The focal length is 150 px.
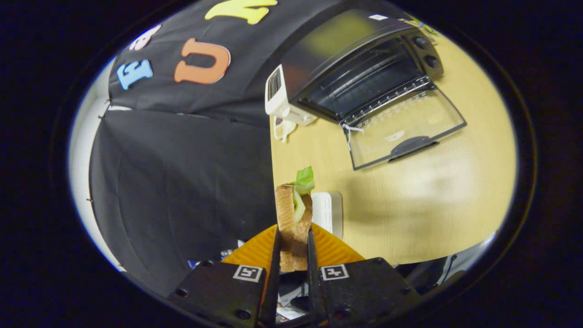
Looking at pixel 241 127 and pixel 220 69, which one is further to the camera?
pixel 241 127

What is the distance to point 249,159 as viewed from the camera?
97.0 cm

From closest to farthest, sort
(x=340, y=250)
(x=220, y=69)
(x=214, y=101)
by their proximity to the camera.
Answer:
(x=340, y=250), (x=220, y=69), (x=214, y=101)

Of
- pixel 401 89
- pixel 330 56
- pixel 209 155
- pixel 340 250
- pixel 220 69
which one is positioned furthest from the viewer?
pixel 209 155

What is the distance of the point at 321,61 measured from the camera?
20.6 centimetres

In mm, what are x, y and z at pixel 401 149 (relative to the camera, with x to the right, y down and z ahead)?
(231, -37, 255)

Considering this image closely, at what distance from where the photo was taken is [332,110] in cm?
31.8

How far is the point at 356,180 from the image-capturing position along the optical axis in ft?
1.133

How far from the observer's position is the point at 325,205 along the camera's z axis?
33.3 centimetres

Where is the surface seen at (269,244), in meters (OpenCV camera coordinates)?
(-0.017, 0.069, 0.096)

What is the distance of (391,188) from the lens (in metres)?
0.266

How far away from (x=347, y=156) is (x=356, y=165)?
41 millimetres

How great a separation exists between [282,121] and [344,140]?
313 mm

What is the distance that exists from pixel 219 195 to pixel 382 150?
874 millimetres

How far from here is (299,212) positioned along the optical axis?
0.125 meters

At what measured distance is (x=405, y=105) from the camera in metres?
0.239

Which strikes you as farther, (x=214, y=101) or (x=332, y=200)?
(x=214, y=101)

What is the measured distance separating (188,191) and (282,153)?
0.620 metres

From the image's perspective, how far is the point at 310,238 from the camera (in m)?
0.103

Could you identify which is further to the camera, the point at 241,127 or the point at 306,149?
the point at 241,127

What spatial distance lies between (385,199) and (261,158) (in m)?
0.869

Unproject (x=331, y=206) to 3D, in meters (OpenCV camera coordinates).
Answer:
(0.091, 0.111, 0.322)
